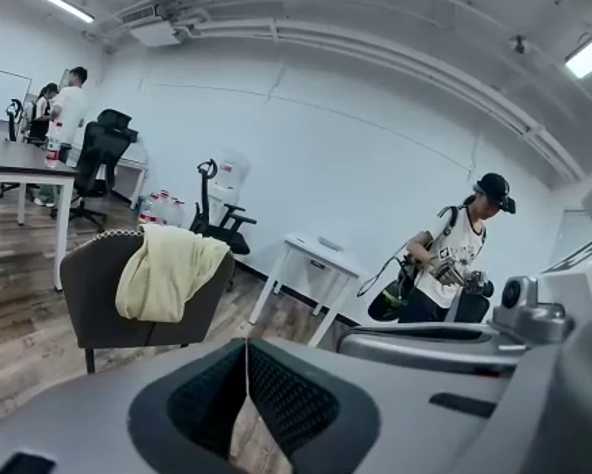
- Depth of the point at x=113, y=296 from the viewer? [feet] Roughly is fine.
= 1
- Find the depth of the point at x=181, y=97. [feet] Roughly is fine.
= 8
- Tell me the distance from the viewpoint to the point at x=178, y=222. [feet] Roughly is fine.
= 7
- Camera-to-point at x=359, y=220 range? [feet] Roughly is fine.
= 7
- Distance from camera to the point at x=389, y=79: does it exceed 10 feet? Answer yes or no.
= No
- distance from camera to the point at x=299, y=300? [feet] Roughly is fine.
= 7
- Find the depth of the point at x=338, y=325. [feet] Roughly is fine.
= 7
